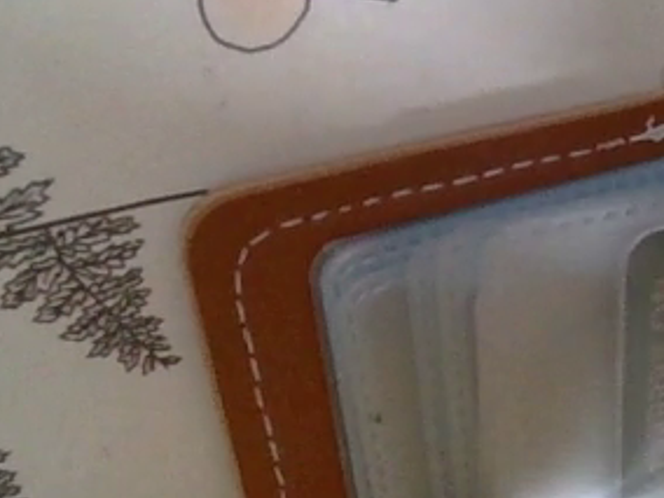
(1) checking depth order, the spot at pixel 653,351 or the spot at pixel 8,17 nearer the camera?
Solution: spot at pixel 8,17
(2) Work out how far the flat reddish-brown leather card holder seen at 251,379 is from the camera's viewpoint. Use cm.
Solution: 8.4
(3) Kindly provide the distance between the spot at pixel 146,300 and the flat reddish-brown leather card holder seen at 251,379. Use cm.
Solution: 1.2
(4) How far is the spot at pixel 8,17 away from the spot at pixel 40,440, in cm?
Solution: 3.6
(5) From the camera, how far is the spot at pixel 569,464, in cm?
Solution: 9.8
(6) Estimate depth: the spot at pixel 167,286. Use cm.
Solution: 8.1
(7) Depth to the spot at pixel 223,272, please. Use cm.
Solution: 8.0
